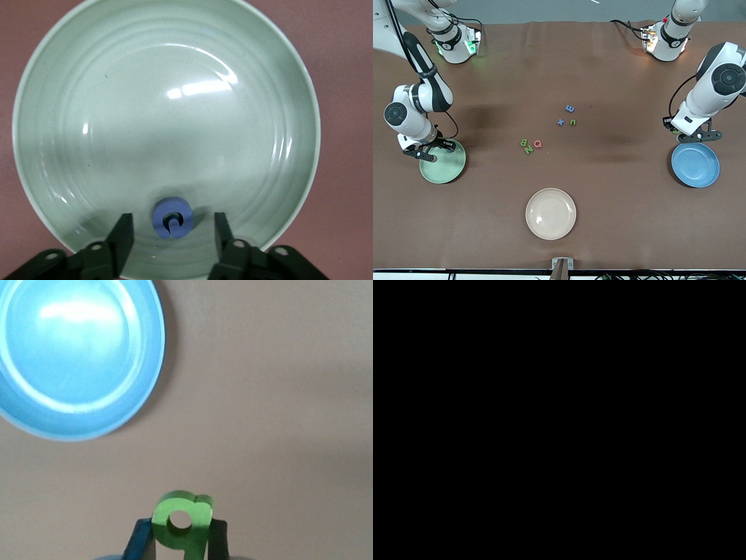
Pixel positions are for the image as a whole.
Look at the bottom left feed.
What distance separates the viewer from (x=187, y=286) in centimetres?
33.5

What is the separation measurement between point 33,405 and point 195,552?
10.94 inches

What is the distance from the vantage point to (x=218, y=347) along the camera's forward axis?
13.51 inches

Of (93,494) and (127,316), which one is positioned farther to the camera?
(93,494)

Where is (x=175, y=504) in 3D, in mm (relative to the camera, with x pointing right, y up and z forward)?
(-4, -35, 154)

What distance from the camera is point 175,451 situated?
1.225 feet

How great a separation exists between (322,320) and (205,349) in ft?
0.36

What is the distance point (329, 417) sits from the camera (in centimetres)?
34.1

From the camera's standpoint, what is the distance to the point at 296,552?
37.8 cm

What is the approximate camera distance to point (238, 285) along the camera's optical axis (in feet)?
1.08

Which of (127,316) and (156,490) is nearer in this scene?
(127,316)

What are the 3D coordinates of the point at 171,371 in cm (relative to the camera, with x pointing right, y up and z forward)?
(-1.4, 4.7, 35.5)

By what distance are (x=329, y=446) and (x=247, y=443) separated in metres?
0.08

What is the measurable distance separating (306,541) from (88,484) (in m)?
0.23

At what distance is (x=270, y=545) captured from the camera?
1.249ft

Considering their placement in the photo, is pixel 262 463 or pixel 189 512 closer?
pixel 189 512

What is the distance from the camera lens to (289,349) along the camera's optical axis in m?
0.33
